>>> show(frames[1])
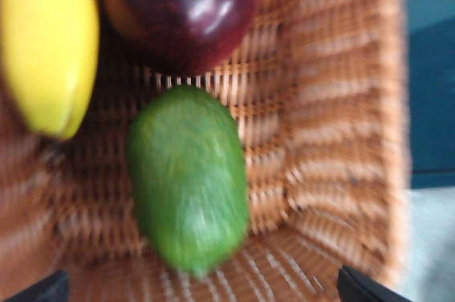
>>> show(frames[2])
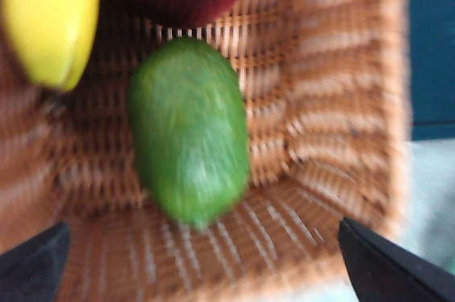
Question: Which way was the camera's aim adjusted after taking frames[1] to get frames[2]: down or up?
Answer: down

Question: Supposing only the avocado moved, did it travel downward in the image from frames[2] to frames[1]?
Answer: yes

